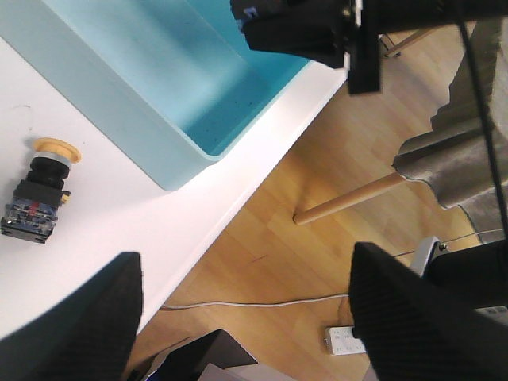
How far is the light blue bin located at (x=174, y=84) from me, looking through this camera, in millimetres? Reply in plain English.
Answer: The photo places the light blue bin located at (x=174, y=84) at a depth of 431 mm.
